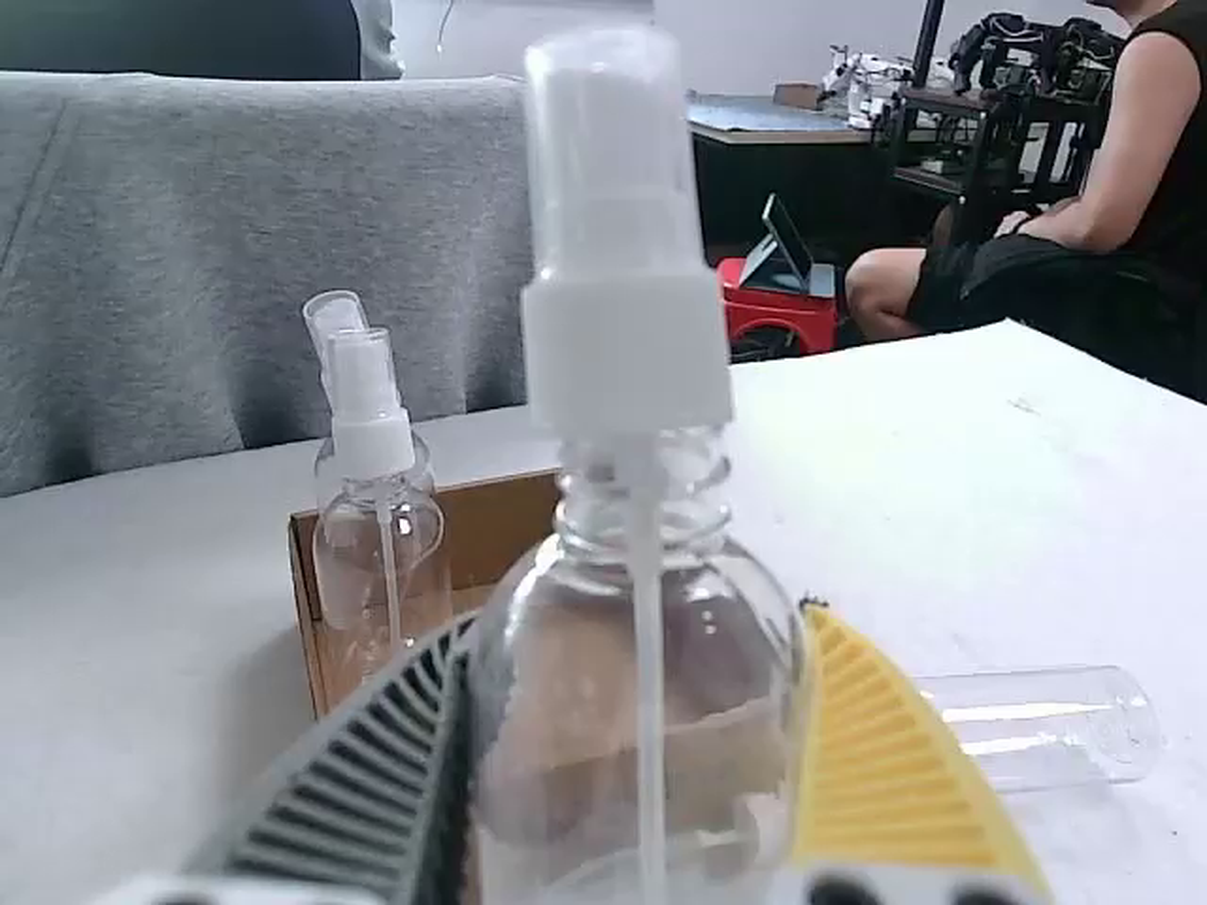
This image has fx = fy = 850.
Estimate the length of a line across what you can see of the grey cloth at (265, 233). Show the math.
True span ≈ 20.4 cm
Edges: (265, 83), (265, 445)
Span in the image = 445 − 83 = 362 px
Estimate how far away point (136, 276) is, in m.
0.422
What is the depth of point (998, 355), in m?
0.643
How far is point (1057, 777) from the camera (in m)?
0.299
